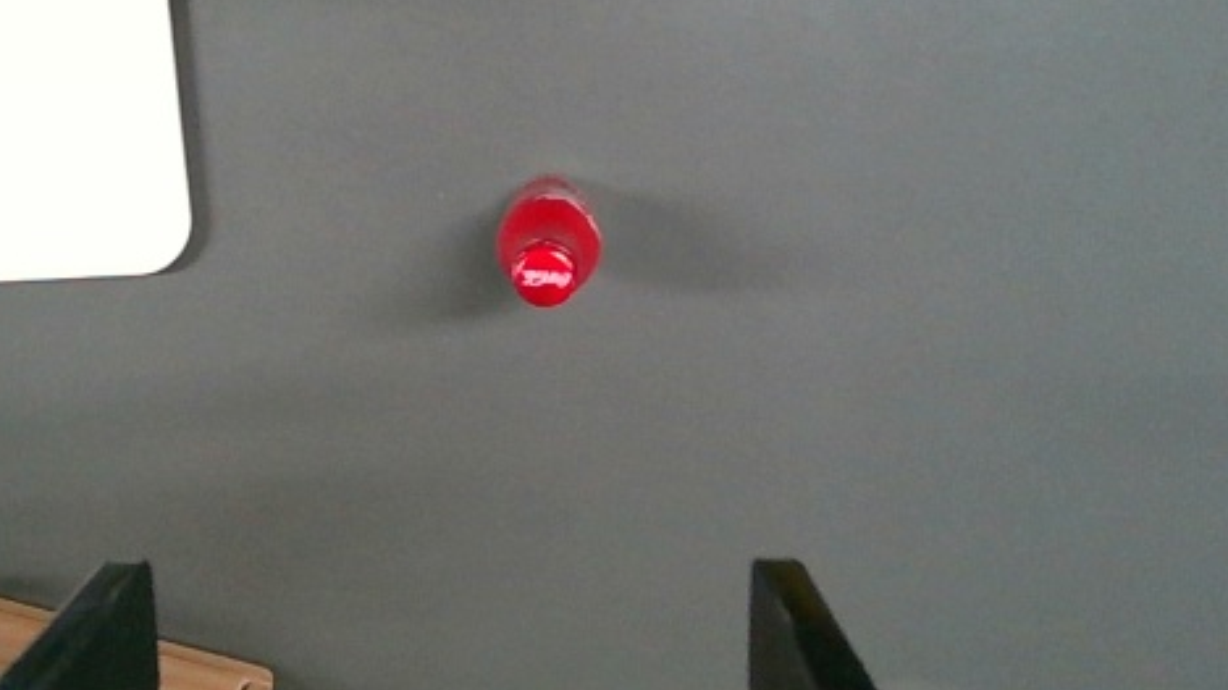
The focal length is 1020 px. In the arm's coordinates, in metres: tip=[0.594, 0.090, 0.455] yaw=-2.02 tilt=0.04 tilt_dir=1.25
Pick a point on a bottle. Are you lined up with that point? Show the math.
Bottle: at (549, 242)
Spot straight below the gripper: (509, 271)
Offset right in the picture ≈ 0.017 m
Offset up in the picture ≈ 0.010 m
Picture right, in the arm's axes = (cos(yaw), sin(yaw)) = (cos(-2.02), sin(-2.02)) = (-0.434, -0.901)
Picture up, in the arm's axes = (-sin(yaw), cos(yaw)) = (0.901, -0.434)
Move = offset right * picture right + offset up * picture up = 0.017 * (-0.434, -0.901) + 0.010 * (0.901, -0.434) = (0.002, -0.020) m
New position = tip + move = (0.594, 0.090) + (0.002, -0.020) = (0.596, 0.070) m
Length of the move = sqrt(0.002^2 + (-0.020)^2) = 0.02010 m
Lined up (within 0.02 m)? 0.02010 >= 0.02, so no
